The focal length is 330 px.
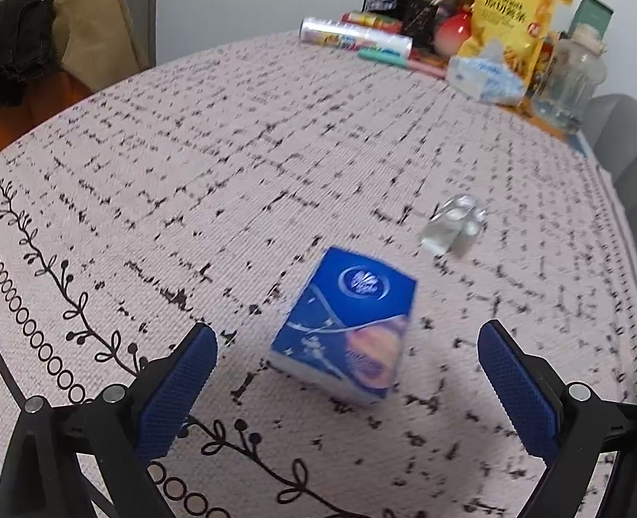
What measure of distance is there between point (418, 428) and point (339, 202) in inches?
6.17

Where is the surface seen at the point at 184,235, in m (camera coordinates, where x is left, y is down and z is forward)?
(0.083, -0.013, 0.192)

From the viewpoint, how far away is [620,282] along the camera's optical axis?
0.22m

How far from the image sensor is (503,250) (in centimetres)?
22.5

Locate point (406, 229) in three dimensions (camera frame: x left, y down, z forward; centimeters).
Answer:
(-6.1, -2.1, 22.3)

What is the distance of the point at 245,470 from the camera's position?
117 mm

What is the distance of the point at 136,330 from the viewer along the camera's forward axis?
14.8 centimetres

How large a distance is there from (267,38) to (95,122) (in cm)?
38.5

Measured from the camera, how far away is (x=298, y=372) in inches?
5.34

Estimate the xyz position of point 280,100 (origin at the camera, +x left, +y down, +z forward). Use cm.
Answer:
(4.4, -17.0, 32.7)

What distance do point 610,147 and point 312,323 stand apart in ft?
3.24

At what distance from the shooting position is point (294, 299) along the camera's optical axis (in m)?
0.18

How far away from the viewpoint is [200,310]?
0.533 ft

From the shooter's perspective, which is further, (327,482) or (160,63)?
(160,63)

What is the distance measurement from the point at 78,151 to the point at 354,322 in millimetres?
281

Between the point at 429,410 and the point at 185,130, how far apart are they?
28.6 cm

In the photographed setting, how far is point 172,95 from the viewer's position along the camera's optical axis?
31.2 centimetres

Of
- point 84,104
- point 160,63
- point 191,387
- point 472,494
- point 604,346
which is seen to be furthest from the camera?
point 160,63

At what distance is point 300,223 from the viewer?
212mm

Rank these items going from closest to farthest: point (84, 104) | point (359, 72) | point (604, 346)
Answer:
point (604, 346) < point (84, 104) < point (359, 72)

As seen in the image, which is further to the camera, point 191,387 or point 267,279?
point 267,279

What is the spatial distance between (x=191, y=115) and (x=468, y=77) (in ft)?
1.40

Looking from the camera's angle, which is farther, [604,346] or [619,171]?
[619,171]
